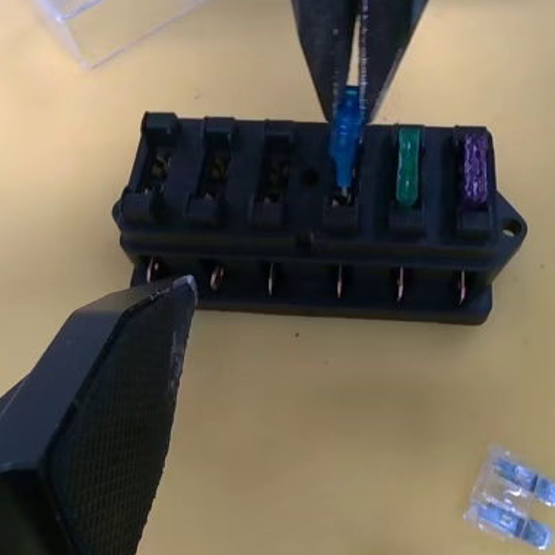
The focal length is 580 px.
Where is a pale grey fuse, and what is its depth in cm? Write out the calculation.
Location: (511, 498)
Edges: (505, 534), (529, 467)
Size in pixels = sqrt((529 - 505)^2 + (534 - 467)^2) = 71 px
Real size ≈ 1.5 cm
Depth = focal length * real size / size in pixels = 580 * 1.5 / 71 = 12.3 cm
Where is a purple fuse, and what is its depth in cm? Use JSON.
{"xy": [473, 170], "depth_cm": 13.1}
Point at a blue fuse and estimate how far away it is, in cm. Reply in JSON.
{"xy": [345, 149], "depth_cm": 12.5}
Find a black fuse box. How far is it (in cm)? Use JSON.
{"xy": [305, 231], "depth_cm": 13.0}
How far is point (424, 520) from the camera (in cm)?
12.5
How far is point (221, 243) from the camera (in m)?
0.13
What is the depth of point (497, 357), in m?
0.14
